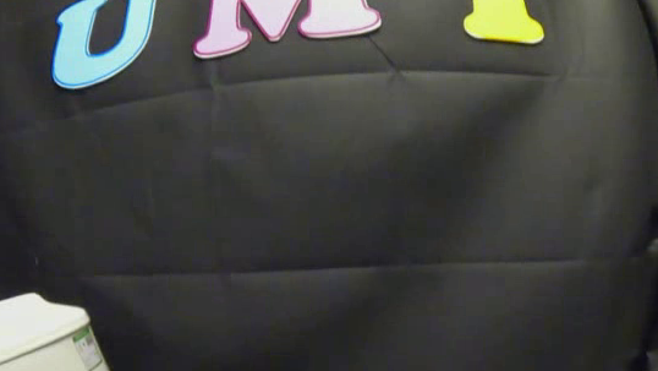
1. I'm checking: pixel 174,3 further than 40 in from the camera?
no
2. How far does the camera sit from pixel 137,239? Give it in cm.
~72.1 cm
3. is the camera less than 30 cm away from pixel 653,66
no
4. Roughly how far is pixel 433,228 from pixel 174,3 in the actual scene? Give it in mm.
~758 mm
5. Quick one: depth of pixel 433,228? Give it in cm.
~66.8 cm
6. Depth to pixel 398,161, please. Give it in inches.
~26.7 in
